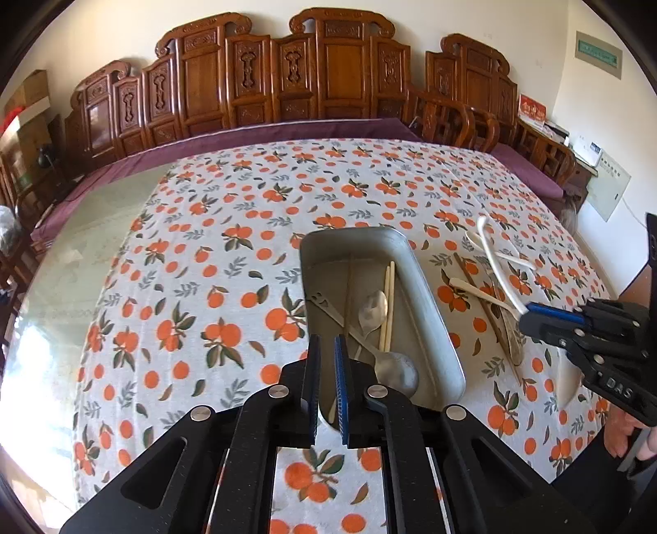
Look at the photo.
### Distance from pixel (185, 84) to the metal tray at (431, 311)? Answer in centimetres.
143.0 centimetres

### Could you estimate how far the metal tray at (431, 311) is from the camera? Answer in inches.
9.0 inches

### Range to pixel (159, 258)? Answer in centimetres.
32.3 centimetres

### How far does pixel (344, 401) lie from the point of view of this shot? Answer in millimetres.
78 millimetres

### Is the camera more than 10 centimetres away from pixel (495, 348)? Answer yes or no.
yes

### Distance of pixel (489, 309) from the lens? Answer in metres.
0.282 metres

